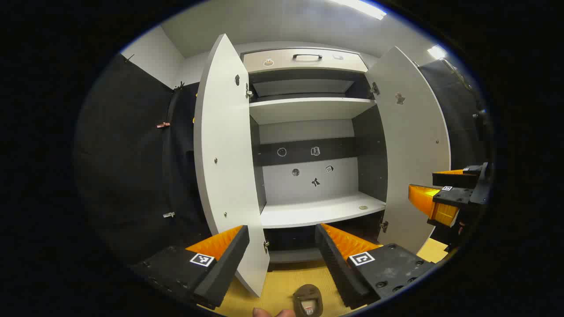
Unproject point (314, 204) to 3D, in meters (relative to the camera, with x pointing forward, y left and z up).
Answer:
(0.562, -0.143, -0.218)

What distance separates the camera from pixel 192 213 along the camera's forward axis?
769mm

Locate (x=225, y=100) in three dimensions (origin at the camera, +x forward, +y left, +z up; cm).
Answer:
(24.1, 11.0, 13.5)

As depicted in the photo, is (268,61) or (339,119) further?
(339,119)

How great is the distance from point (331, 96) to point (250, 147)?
1.849 ft

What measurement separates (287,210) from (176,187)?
0.765 meters

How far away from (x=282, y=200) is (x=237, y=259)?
606 millimetres

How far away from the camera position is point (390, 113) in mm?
330

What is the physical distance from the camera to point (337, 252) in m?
0.078

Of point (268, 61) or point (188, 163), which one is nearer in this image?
point (268, 61)

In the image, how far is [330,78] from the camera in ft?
1.602

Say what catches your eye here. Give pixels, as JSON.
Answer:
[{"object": "brown shoe", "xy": [307, 300]}, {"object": "yellow floor", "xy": [282, 281]}]

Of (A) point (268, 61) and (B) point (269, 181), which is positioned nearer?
(A) point (268, 61)

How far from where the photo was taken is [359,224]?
57.4 centimetres

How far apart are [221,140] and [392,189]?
517 mm

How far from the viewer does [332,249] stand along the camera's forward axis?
0.083 metres

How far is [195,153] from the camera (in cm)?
16.1

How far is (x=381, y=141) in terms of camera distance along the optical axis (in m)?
0.427
